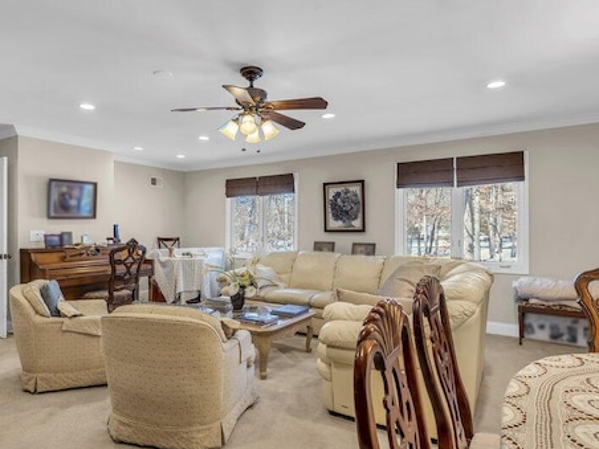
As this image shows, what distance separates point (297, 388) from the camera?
10.8ft

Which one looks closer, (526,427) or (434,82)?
(526,427)

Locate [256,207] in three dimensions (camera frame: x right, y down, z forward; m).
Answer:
(-0.79, -0.30, 7.23)

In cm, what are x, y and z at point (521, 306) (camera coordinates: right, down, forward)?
(234, 88, 461)

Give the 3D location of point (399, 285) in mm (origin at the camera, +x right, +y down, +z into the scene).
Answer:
(804, 500, 3442)

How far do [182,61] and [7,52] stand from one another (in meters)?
1.19

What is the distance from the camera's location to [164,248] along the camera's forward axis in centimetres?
717

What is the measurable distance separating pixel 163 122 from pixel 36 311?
2.49 metres

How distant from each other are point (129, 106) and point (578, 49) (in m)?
3.70

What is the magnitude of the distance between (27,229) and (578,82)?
590 cm

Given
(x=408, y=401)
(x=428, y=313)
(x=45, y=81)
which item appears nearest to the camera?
(x=408, y=401)

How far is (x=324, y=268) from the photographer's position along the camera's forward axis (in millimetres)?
5615

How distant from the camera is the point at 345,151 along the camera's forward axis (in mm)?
6218

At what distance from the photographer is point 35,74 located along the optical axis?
3051 millimetres

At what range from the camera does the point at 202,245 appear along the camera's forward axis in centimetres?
772

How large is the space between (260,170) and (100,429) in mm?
5158

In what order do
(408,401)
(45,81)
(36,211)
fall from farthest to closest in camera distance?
(36,211)
(45,81)
(408,401)

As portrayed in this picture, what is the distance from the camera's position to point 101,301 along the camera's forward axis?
380 centimetres

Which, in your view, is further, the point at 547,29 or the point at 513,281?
the point at 513,281

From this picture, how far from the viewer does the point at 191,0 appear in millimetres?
2138

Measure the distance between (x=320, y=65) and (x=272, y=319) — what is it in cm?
213

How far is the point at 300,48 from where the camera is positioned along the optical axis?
2.76 meters

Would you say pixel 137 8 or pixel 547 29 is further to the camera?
pixel 547 29
